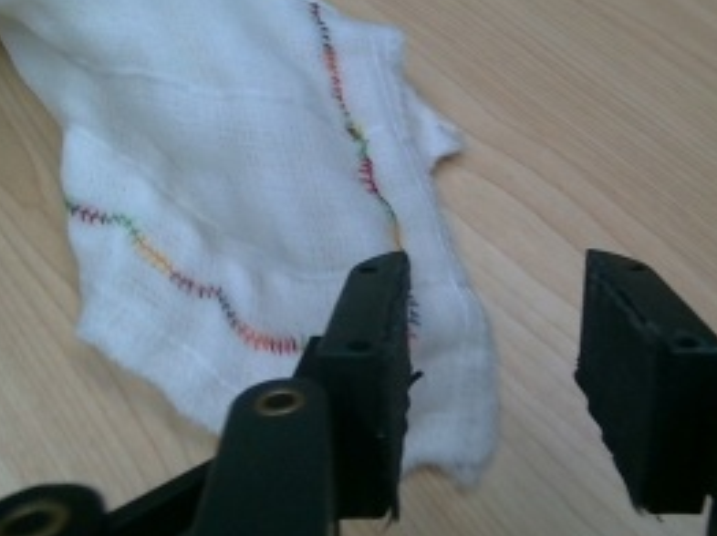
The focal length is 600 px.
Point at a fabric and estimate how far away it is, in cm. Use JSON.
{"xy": [258, 140], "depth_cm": 16.7}
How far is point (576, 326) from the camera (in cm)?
17.7
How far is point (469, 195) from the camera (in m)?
0.196
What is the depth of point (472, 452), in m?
0.155
